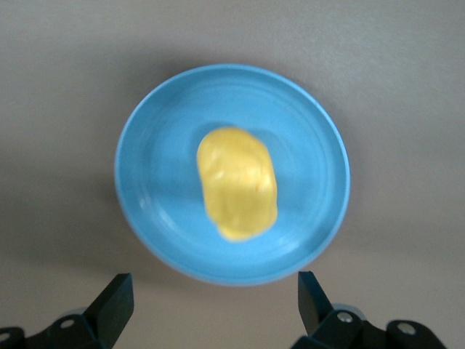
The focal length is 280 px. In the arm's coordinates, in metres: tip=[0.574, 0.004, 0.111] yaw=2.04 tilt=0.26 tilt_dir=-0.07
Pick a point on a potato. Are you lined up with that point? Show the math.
Potato: at (237, 183)
Where the gripper would land: (229, 227)
Offset right in the image ~ 0.006 m
Offset up in the image ~ 0.037 m
Image right, in the arm's axes = (cos(yaw), sin(yaw)) = (cos(2.04), sin(2.04)) = (-0.452, 0.892)
Image up, in the arm's axes = (-sin(yaw), cos(yaw)) = (-0.892, -0.452)
Move = offset right * image right + offset up * image up = 0.006 * (-0.452, 0.892) + 0.037 * (-0.892, -0.452) = (-0.036, -0.011) m
New position = tip + move = (0.574, 0.004) + (-0.036, -0.011) = (0.538, -0.007) m
Distance to move = sqrt((-0.036)**2 + (-0.011)**2) = 0.038 m
Lined up (within 0.02 m)? 0.038 >= 0.02, so no
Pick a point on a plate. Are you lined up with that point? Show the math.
Plate: at (152, 174)
Where the gripper would land: (229, 227)
Offset right in the image ~ -0.076 m
Offset up in the image ~ 0.026 m
Image right, in the arm's axes = (cos(yaw), sin(yaw)) = (cos(2.04), sin(2.04)) = (-0.452, 0.892)
Image up, in the arm's axes = (-sin(yaw), cos(yaw)) = (-0.892, -0.452)
Move = offset right * image right + offset up * image up = -0.076 * (-0.452, 0.892) + 0.026 * (-0.892, -0.452) = (0.011, -0.080) m
New position = tip + move = (0.574, 0.004) + (0.011, -0.080) = (0.585, -0.076) m
Distance to move = sqrt(0.011**2 + (-0.080)**2) = 0.081 m
Lined up (within 0.02 m)? 0.081 >= 0.02, so no
